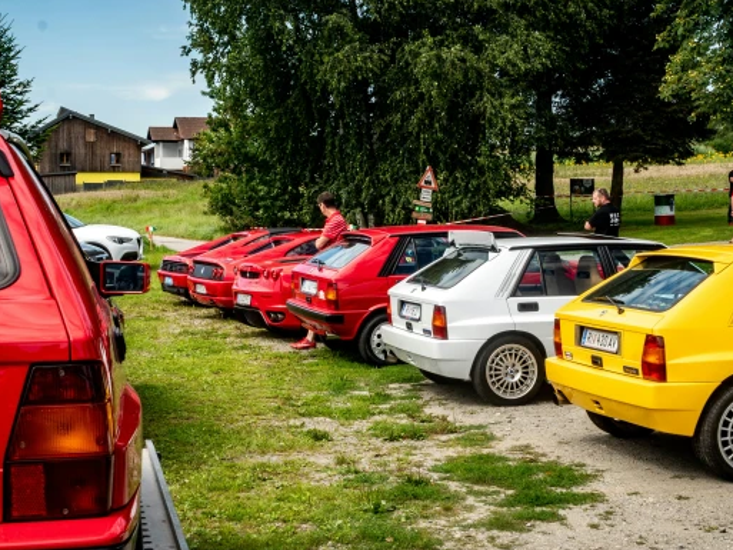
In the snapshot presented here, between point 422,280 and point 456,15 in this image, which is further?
point 456,15

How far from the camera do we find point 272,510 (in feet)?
21.1

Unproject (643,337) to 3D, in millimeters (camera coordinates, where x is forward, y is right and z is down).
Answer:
(7088, 1847, 421)

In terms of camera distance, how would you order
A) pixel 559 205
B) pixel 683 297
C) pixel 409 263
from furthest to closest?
pixel 559 205 → pixel 409 263 → pixel 683 297

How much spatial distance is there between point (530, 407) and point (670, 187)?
43166 millimetres

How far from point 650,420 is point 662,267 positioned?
1281mm

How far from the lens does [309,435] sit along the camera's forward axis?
865 centimetres

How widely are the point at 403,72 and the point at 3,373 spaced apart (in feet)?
83.7

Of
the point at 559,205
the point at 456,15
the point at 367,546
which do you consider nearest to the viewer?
the point at 367,546

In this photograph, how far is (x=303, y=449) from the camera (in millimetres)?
8224

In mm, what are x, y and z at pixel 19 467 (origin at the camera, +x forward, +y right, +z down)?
(2531, -847, 471)

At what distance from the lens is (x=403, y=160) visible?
2838 cm

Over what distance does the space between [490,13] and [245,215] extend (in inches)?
460

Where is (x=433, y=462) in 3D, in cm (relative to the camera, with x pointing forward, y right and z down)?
(780, 50, 139)

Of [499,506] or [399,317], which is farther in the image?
[399,317]

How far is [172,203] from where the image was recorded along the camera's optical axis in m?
60.8

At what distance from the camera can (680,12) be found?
92.1 ft

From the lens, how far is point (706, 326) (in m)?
7.03

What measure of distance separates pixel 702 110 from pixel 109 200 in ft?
145

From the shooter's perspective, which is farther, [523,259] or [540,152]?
[540,152]

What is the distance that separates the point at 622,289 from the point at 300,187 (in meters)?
24.2

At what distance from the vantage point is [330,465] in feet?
25.2

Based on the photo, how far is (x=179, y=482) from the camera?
7108mm
